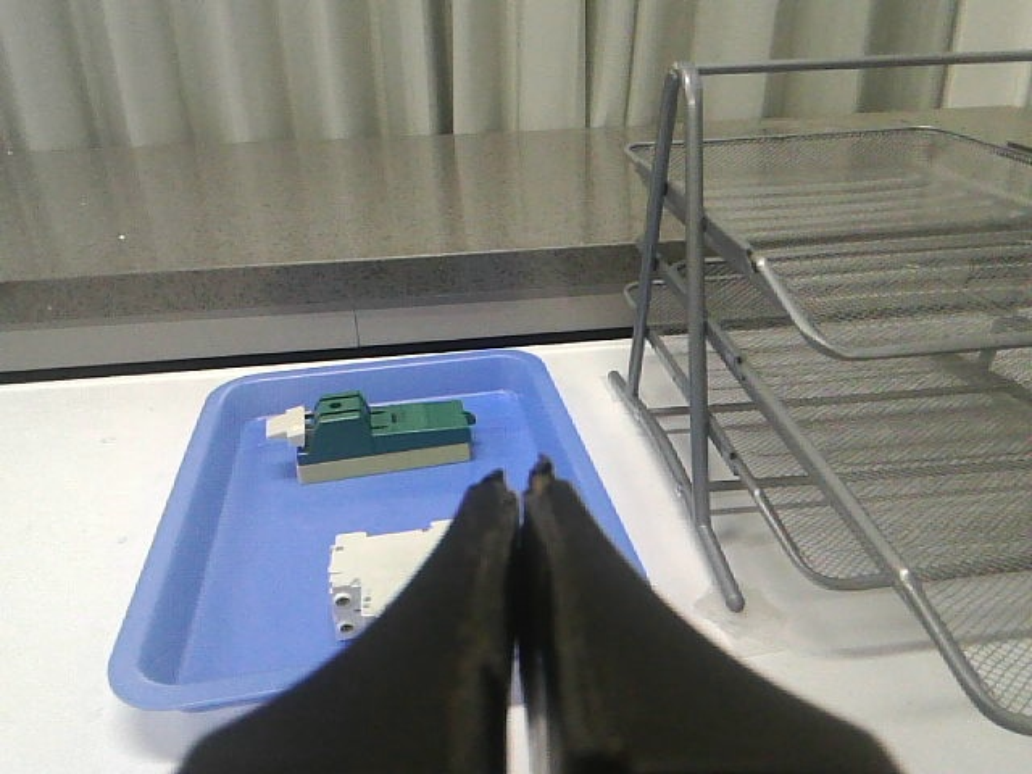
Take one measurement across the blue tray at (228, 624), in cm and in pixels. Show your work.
Physical size ≈ 27.6 cm
Edge pixels: (140, 576), (574, 429)
Size in pixels = √((574 - 140)² + (576 - 429)²) = 458 px
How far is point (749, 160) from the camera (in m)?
0.633
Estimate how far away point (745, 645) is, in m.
0.406
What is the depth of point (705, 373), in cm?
45.0
